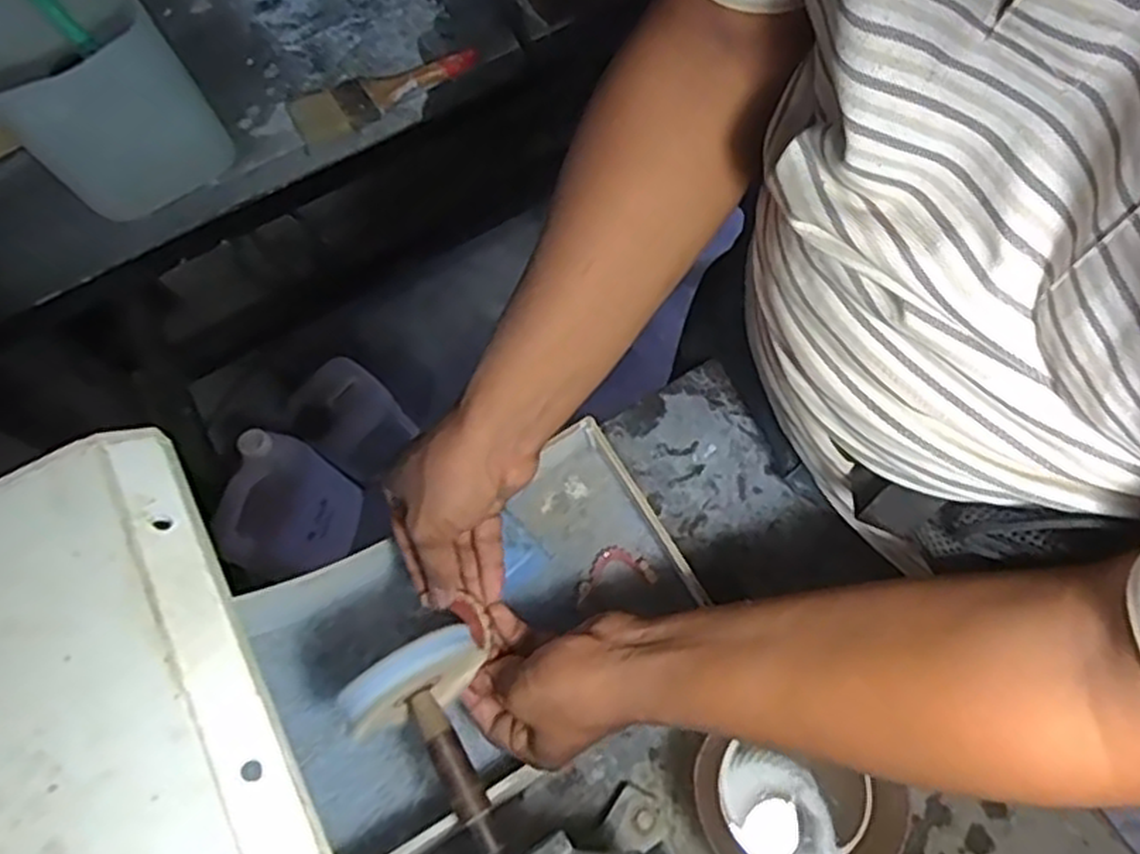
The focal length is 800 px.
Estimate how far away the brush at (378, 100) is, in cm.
84.1
